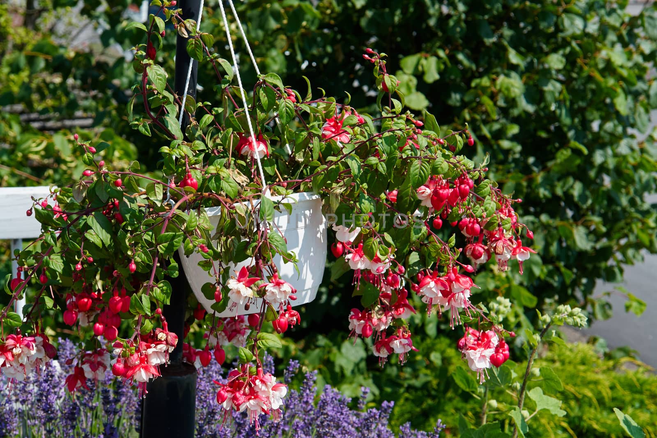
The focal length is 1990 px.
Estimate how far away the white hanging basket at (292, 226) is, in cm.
256.0
